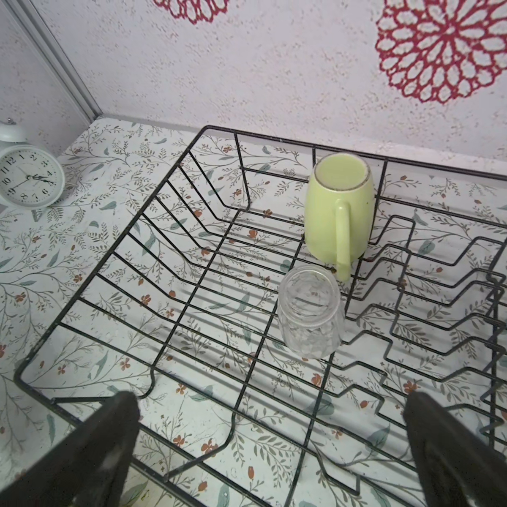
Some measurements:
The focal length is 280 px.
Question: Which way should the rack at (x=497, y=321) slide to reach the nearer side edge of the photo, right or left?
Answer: right

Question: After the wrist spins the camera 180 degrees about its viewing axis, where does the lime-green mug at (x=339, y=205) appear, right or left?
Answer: left

